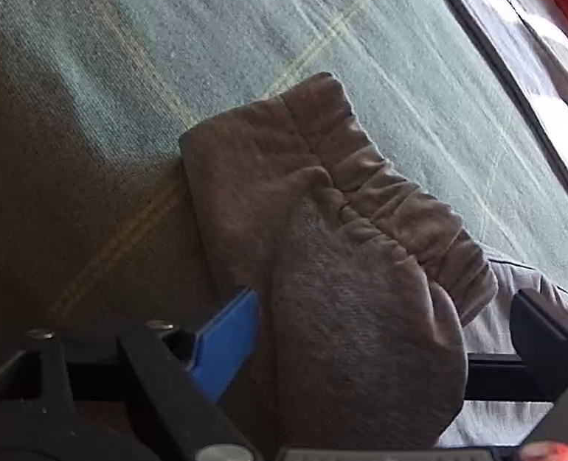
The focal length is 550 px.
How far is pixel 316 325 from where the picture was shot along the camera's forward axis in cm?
16.6

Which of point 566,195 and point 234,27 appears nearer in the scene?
point 234,27

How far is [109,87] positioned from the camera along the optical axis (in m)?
0.202

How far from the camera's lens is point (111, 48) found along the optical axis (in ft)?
0.671

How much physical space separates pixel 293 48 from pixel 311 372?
0.578 ft

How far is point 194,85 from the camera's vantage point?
22.6cm

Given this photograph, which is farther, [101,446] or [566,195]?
[566,195]

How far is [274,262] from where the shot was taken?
0.182 meters

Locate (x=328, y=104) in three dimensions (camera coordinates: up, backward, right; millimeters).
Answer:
(45, -194, 16)

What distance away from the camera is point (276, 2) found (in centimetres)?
27.9

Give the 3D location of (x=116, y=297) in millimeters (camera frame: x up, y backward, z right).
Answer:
(-25, -193, -61)

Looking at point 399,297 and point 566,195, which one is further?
point 566,195

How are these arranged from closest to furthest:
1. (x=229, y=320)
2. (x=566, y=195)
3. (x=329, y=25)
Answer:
(x=229, y=320), (x=329, y=25), (x=566, y=195)

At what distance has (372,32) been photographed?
337 mm

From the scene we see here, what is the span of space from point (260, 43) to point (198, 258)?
0.116m

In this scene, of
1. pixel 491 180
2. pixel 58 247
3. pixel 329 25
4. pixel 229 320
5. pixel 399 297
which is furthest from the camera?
pixel 491 180

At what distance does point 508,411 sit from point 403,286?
178mm

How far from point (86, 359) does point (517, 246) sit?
1.124ft

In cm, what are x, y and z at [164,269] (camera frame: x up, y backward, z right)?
(-1.5, -20.1, -4.4)

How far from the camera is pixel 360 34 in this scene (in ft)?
1.072

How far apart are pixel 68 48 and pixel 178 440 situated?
172 mm

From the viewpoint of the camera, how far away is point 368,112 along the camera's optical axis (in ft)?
0.978

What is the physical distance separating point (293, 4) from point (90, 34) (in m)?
0.133
